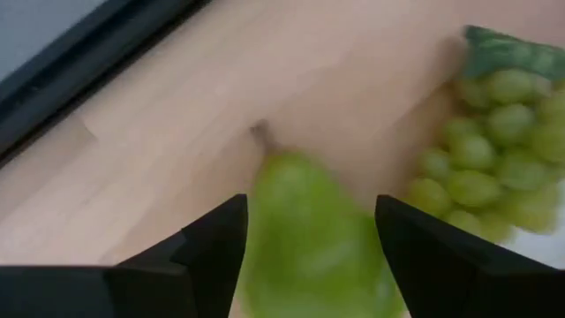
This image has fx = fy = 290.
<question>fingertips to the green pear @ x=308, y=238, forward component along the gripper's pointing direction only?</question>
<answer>0.010 meters</answer>
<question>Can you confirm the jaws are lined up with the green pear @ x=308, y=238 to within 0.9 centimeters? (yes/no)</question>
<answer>No</answer>
